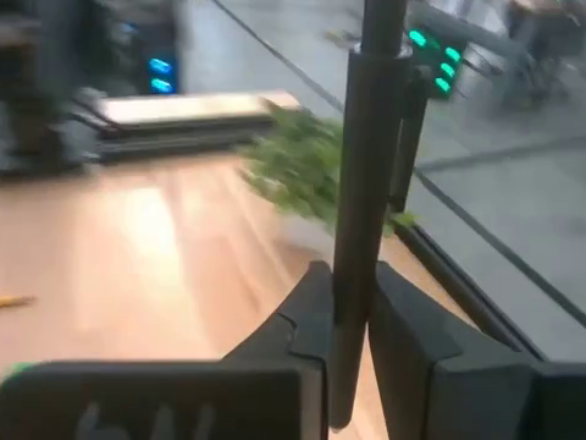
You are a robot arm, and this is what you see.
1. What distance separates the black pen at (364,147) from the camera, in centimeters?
7.4 cm
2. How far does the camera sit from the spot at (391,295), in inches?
3.3 in
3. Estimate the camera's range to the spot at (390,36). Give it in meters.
0.065 m
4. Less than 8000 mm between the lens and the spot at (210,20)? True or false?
true
